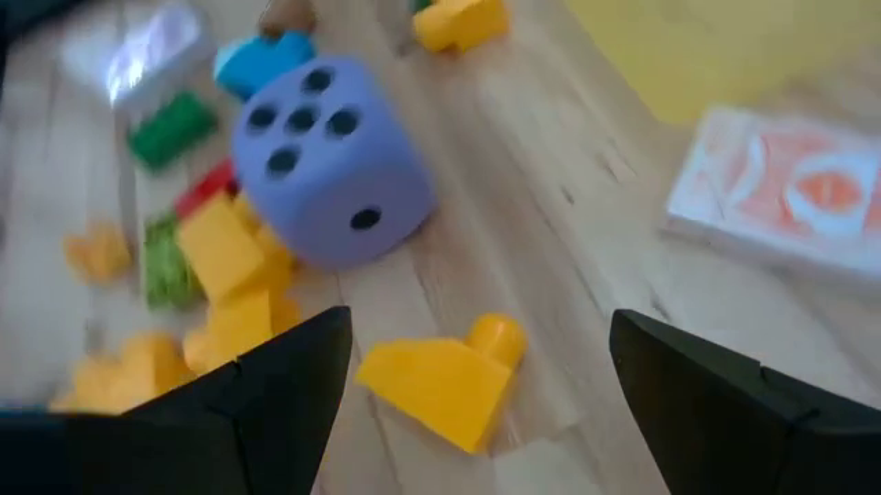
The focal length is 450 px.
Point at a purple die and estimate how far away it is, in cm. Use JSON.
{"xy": [325, 160], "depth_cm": 19.6}
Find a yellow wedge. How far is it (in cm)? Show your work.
Pixel: (443, 374)
Edges: (397, 339), (507, 394)
Size in the image = √((507 - 397)² + (394 - 339)²) = 123 px
Real size ≈ 5.4 cm
Distance = focal length × real size / size in the image = 450 × 5.4 / 123 = 19.8 cm
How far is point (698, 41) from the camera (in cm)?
26.3
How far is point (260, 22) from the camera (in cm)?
33.0
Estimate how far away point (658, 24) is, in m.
0.275
